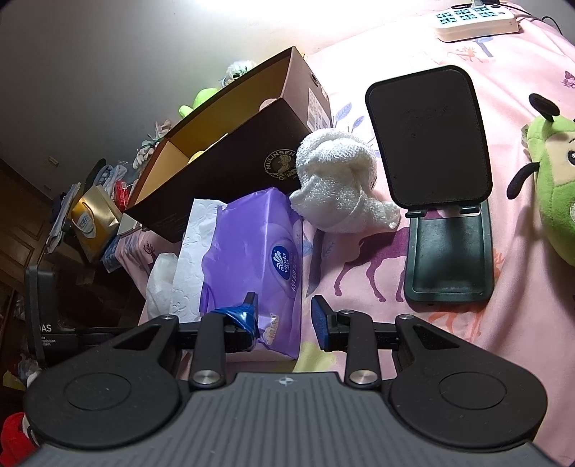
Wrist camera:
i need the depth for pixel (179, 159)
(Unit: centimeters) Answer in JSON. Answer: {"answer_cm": 52.2}
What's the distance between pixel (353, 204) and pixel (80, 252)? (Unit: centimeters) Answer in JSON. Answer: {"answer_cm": 124.9}
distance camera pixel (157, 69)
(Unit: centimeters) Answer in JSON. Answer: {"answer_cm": 68.4}
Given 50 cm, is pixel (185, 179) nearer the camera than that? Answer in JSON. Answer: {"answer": true}
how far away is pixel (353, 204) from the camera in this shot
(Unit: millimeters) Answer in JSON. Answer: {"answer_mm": 210}
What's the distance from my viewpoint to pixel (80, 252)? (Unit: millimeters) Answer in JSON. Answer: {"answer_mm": 958}
